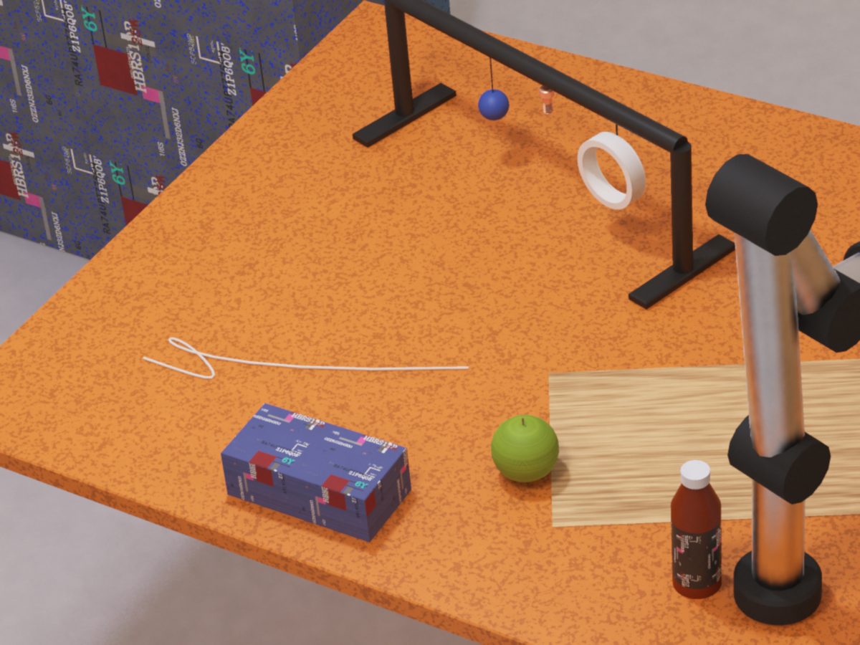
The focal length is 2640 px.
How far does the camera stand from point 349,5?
4242mm

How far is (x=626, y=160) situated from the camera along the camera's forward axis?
3162mm

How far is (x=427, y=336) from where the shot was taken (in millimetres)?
3164

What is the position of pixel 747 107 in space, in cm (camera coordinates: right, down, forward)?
(41.9, -28.3, 348.4)

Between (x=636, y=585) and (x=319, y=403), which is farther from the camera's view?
(x=319, y=403)

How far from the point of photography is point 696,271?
320.7 centimetres

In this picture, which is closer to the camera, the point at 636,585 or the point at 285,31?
the point at 636,585

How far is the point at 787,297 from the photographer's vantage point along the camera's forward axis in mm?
2490

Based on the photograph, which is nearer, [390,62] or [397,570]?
[397,570]

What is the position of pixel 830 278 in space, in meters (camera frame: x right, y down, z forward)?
(0.382, -0.042, 2.519)

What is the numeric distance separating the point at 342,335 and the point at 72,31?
4.599ft

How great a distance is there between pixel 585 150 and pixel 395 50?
0.36m

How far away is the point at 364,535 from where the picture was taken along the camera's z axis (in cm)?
289.1

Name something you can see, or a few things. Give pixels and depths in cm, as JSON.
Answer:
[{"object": "bottle", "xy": [696, 534], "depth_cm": 273.0}]

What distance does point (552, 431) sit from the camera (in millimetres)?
2930

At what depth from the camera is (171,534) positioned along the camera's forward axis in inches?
163.92

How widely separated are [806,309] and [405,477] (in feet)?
1.91
